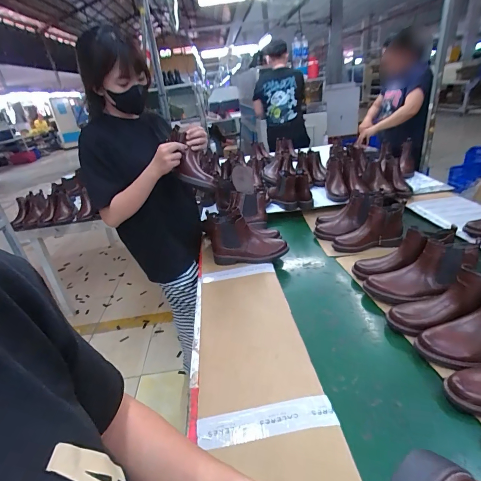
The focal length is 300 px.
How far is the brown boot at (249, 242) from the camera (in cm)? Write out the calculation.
Endpoints: (211, 246), (286, 242)
Physical span ≈ 27.0 cm
Apparent span = √((286 − 211)² + (246 − 242)²) = 75 px
Depth = focal length × physical span / apparent span = 300 × 27.0 / 75 = 108.0 cm
